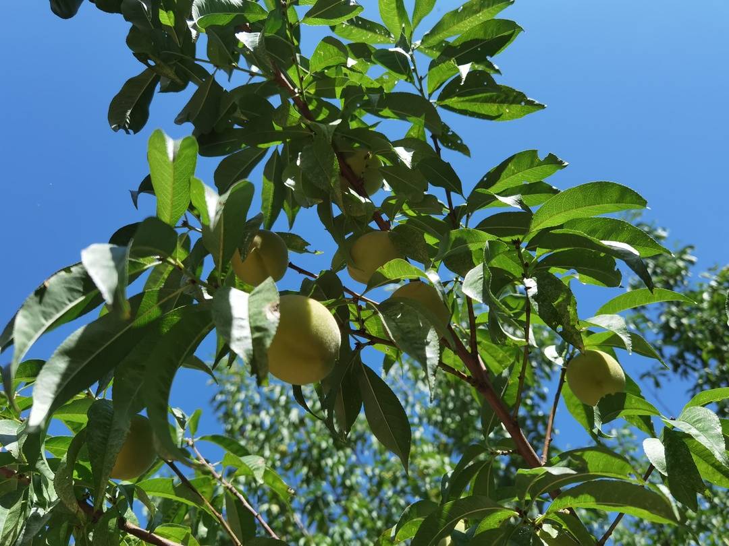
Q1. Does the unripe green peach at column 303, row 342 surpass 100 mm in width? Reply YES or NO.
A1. NO

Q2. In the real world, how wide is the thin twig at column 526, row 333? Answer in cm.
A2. ~0.4 cm

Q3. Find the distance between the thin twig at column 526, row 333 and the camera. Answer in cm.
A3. ~79.6 cm

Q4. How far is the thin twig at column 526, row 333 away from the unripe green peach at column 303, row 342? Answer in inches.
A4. ~8.1 in

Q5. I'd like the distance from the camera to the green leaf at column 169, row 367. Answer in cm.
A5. ~61.8 cm

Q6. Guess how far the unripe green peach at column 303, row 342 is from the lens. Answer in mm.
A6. ~685 mm

